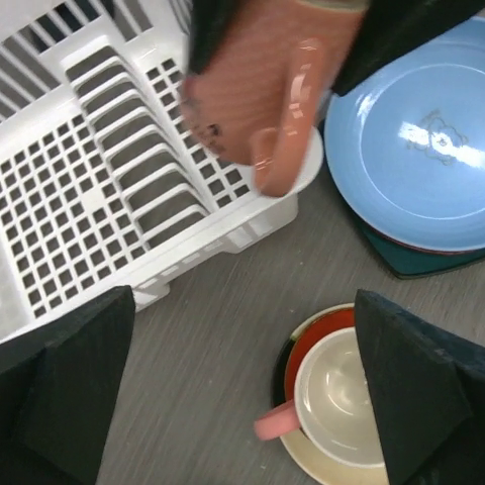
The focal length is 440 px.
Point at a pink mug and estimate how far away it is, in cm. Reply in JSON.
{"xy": [264, 81], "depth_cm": 17.0}
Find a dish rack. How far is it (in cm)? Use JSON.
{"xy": [25, 189], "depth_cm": 48.6}
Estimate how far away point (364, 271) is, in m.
0.395
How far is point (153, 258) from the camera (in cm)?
28.2
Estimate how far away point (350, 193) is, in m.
0.369
